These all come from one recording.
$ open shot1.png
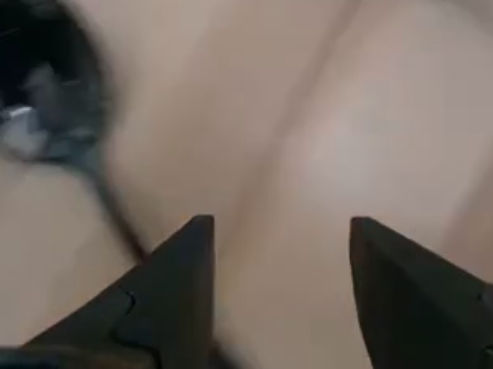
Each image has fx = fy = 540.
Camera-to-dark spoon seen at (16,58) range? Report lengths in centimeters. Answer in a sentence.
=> The dark spoon seen at (16,58) sits about 12.6 cm away.
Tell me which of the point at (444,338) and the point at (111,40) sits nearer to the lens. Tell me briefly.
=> The point at (444,338), by the look of it.
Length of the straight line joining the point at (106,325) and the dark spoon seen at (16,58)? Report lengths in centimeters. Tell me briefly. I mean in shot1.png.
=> Best guess: 8.8 cm.
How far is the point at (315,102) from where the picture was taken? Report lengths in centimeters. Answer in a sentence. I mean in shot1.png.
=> It's roughly 14.6 cm from the lens.
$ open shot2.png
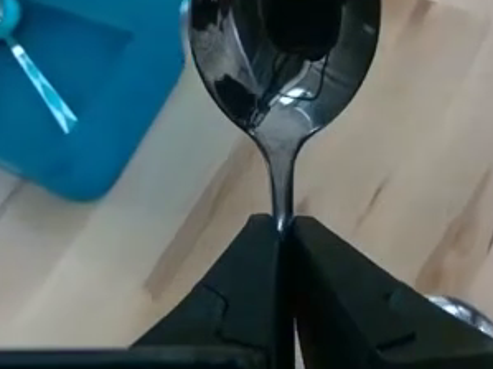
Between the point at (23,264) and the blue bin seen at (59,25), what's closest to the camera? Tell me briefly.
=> Going with the point at (23,264).
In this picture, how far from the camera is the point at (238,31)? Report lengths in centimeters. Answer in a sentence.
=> I'd estimate 10.3 cm.
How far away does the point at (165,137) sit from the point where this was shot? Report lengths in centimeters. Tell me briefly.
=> Looks like 28.9 cm.
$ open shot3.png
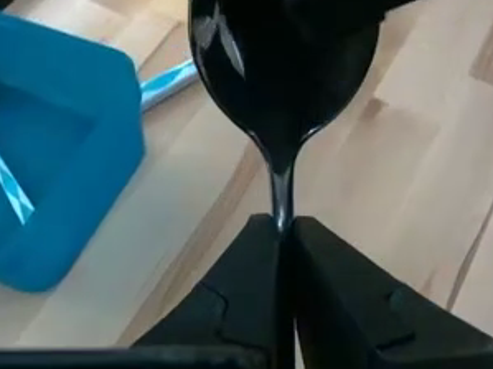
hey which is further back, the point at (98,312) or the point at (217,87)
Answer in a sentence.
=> It would be the point at (98,312).
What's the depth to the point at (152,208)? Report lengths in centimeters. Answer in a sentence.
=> I'd say 30.0 cm.
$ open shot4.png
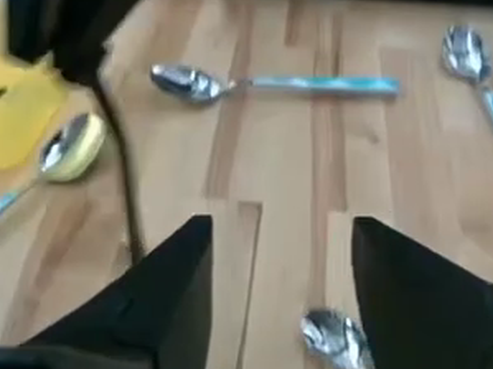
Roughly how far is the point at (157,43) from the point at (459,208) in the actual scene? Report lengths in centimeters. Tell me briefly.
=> Straight line: 29.2 cm.
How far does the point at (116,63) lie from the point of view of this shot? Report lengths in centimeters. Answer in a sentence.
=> It's roughly 46.2 cm from the lens.
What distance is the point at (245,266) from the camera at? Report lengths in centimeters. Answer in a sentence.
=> The point at (245,266) sits about 33.3 cm away.
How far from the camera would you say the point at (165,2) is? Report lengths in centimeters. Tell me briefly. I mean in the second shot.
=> Estimated at 27.4 cm.
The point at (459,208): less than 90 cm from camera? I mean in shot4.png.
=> Yes.
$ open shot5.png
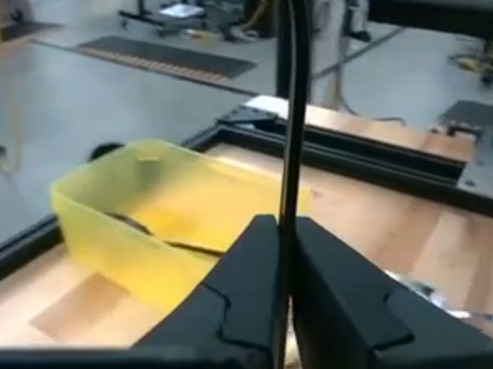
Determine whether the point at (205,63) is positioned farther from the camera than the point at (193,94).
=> Yes.
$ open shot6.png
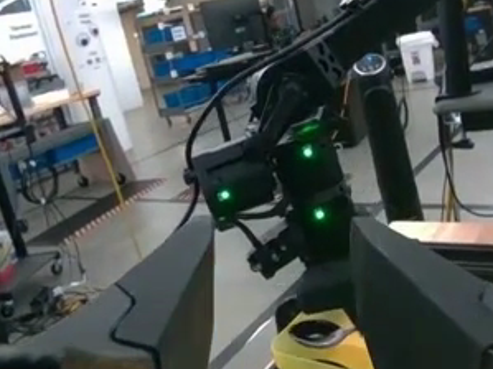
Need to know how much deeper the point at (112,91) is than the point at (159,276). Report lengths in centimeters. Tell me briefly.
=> Roughly 543.0 cm farther from the camera.
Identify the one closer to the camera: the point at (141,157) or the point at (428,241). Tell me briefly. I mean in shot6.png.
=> The point at (428,241), I think.
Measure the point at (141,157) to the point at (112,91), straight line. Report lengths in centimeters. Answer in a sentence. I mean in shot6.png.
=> The distance is about 79.2 cm.
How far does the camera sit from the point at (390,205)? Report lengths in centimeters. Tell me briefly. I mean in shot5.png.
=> About 54.4 cm from the camera.
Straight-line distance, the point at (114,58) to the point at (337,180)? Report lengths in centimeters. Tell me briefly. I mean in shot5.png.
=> Looks like 355.6 cm.
